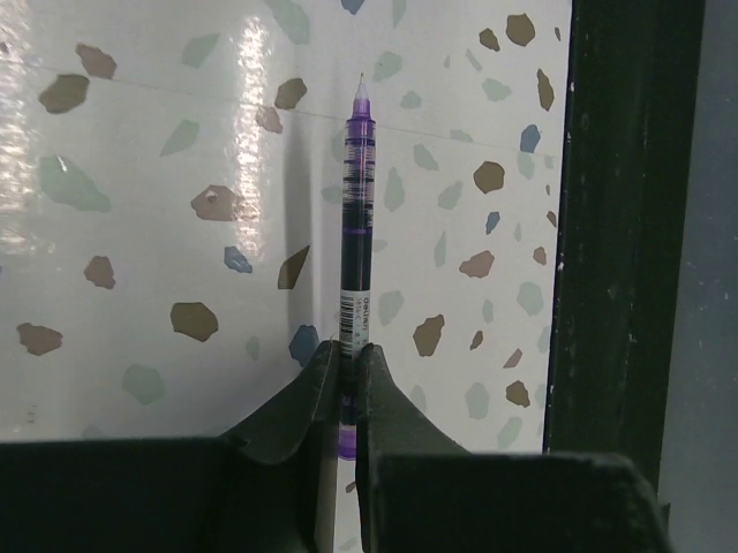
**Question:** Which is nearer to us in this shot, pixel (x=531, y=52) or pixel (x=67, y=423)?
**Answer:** pixel (x=67, y=423)

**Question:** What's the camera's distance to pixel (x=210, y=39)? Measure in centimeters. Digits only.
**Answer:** 14.3

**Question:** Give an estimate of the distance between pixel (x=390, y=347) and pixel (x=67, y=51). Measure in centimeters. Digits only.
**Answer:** 14.6

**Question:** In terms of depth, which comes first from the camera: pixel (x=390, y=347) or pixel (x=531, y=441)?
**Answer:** pixel (x=390, y=347)

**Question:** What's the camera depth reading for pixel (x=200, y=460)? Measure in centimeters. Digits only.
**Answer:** 3.7

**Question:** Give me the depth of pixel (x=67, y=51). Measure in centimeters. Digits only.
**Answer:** 12.5

